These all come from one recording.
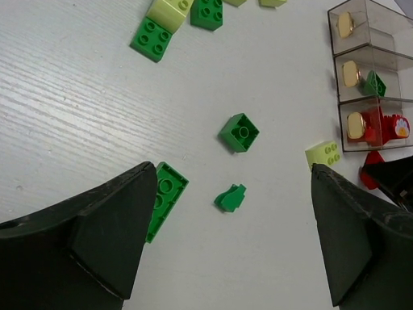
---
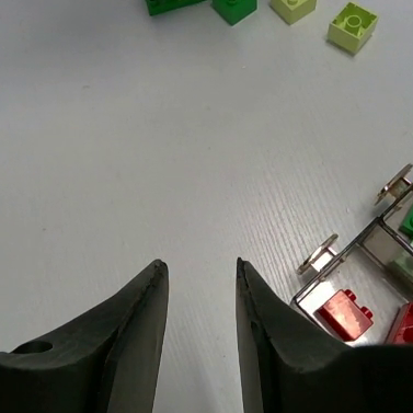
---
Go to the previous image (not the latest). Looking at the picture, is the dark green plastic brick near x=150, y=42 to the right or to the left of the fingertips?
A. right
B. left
B

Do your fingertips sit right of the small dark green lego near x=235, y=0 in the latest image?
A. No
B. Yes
A

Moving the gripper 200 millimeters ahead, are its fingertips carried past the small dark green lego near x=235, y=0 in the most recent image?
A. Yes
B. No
B

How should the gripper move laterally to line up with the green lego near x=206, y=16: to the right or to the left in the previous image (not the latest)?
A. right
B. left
B

